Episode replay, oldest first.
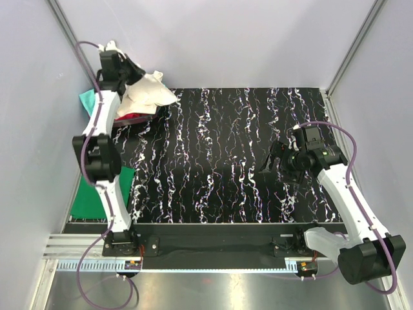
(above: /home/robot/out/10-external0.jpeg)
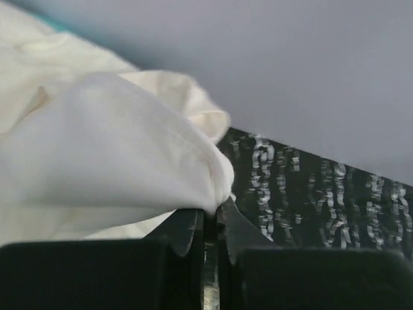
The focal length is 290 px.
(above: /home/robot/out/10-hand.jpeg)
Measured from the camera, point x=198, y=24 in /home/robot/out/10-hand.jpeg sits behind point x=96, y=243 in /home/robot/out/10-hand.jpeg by 22.2 cm.
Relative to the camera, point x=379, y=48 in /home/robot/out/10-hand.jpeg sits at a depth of 26.1 cm.
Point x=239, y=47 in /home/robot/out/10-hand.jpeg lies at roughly 28.0 cm from the camera.
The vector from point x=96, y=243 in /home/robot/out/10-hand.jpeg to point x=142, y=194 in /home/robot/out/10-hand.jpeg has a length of 9.1 cm.
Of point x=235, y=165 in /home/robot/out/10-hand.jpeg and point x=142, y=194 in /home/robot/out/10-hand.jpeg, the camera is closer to point x=142, y=194 in /home/robot/out/10-hand.jpeg.
